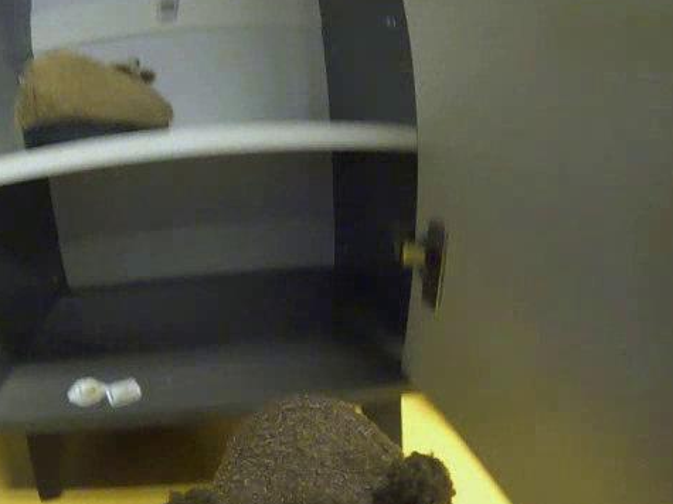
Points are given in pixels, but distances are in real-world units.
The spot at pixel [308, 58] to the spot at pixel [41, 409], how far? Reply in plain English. About 509 millimetres.
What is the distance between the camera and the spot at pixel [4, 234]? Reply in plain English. Estimated at 349 millimetres.
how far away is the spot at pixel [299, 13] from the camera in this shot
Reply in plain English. Roughly 502 millimetres.
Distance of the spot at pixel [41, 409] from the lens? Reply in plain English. Its depth is about 264 millimetres.
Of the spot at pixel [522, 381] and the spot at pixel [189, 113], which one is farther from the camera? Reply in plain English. I'd go with the spot at pixel [189, 113].
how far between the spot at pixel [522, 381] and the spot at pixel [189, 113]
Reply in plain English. Around 468 millimetres.
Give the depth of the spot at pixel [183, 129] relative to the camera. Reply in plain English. Maybe 514 millimetres.
